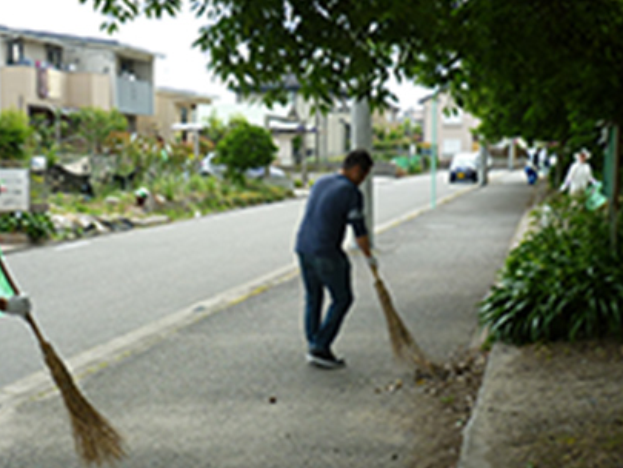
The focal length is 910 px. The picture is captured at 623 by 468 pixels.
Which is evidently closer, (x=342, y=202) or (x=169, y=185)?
(x=342, y=202)

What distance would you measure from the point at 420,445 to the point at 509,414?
1.77ft

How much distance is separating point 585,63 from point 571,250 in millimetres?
1683

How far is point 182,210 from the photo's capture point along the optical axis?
2551 cm

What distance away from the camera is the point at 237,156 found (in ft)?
108

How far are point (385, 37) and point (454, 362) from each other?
2940 millimetres

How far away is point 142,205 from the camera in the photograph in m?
23.9

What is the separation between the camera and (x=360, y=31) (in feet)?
17.6

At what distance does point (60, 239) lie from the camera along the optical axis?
17.8 metres

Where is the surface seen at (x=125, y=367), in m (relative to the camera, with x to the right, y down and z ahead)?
(-1.47, 1.05, 7.16)

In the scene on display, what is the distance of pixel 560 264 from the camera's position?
8.06 meters

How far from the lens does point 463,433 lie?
5.17 m

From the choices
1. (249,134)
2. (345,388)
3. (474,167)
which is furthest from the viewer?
(474,167)

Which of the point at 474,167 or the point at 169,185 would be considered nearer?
the point at 169,185

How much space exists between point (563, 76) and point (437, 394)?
11.8 ft

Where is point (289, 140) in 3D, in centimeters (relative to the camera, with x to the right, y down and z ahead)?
(-173, -737, 7257)

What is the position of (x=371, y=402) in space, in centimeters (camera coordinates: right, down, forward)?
(40, 112, 611)

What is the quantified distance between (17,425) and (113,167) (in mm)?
21344

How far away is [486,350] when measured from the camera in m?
7.37

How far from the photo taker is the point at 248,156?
108 feet

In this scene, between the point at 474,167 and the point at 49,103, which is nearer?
the point at 49,103

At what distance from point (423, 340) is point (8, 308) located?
4.44 m

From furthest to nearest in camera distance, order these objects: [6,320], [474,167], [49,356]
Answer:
1. [474,167]
2. [6,320]
3. [49,356]
